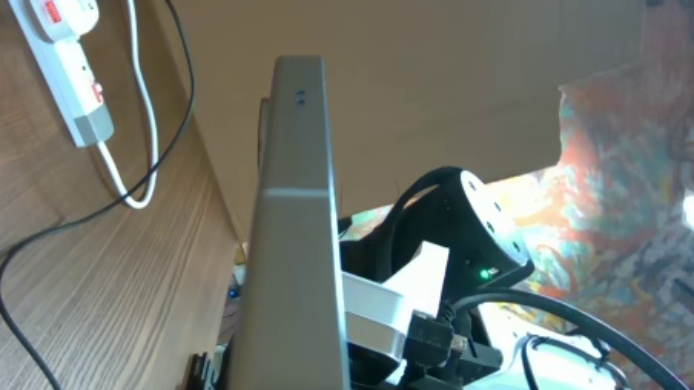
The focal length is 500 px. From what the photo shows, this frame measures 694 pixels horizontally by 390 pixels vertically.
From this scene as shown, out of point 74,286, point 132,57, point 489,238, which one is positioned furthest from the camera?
point 132,57

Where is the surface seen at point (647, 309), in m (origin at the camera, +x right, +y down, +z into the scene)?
(1.828, 0.706, 3.204)

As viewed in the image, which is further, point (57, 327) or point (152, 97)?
point (152, 97)

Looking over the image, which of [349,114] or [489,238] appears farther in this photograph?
[349,114]

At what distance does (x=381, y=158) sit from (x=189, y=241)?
0.402 metres

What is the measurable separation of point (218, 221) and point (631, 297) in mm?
3046

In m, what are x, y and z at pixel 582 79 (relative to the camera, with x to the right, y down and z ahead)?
(0.417, -0.205, 0.945)

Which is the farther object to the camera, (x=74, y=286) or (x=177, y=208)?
(x=177, y=208)

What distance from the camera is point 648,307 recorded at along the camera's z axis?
319.8cm

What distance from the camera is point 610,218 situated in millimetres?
2930

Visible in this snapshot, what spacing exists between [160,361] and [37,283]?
0.216m

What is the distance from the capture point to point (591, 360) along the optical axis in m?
0.425

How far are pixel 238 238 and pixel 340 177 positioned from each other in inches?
9.62

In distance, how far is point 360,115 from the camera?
0.914 metres

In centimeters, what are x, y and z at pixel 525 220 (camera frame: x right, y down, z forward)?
(98.4, 14.5, 288.0)

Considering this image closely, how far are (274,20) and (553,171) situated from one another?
7.593 ft

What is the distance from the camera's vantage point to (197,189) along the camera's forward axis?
0.813 m

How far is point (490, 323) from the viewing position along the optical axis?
34.9 centimetres

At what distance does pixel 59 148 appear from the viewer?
43.6 cm

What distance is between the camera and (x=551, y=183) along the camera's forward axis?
2.818 m

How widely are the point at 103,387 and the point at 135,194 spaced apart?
0.772 ft

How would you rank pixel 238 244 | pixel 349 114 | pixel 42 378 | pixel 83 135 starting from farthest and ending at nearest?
pixel 238 244
pixel 349 114
pixel 83 135
pixel 42 378

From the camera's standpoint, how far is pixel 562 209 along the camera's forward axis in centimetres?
288.8
